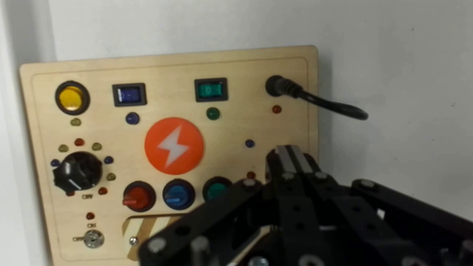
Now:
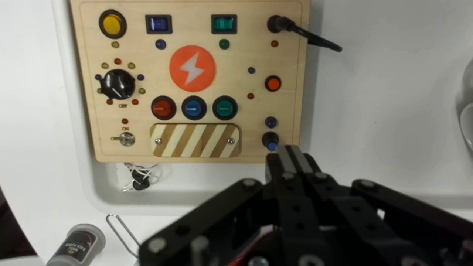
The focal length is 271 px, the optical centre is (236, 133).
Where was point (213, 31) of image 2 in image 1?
[197, 99]
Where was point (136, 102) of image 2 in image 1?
[104, 191]
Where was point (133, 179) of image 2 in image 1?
out of view
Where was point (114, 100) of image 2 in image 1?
[75, 191]
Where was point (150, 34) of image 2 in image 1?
[119, 107]
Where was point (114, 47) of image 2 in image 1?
[75, 125]
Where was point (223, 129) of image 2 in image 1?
hidden
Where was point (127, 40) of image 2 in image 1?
[91, 115]
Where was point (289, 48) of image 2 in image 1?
[296, 114]
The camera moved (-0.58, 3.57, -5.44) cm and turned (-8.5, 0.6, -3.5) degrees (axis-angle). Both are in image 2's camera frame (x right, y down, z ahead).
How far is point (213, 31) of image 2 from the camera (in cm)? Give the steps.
Match in image 1: (197, 99)
Lens distortion: small
Without the rotation = (197, 99) rotated by (8.5, -0.6, 3.5) degrees = (196, 54)
Parallax in y = 54 - 31 = 23 px
Pixels from centre = 54 - 133 = -79 px
Depth = (focal length · move down - pixels from centre · move ahead) / parallax = (271 · 3.57 - (-79) · (-5.44)) / 23 = (967.47 - 429.76) / 23 = 537.71 / 23 = 23.4 cm
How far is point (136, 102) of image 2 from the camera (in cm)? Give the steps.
Match in image 1: (104, 191)
Lens distortion: small
Without the rotation = (104, 191) rotated by (8.5, -0.6, 3.5) degrees = (101, 142)
Parallax in y = 142 - 102 = 40 px
Pixels from centre = 142 - 133 = 9 px
Depth = (focal length · move down - pixels from centre · move ahead) / parallax = (271 · 3.57 - 9 · (-5.44)) / 40 = (967.47 - (-48.96)) / 40 = 1016.43 / 40 = 25.4 cm
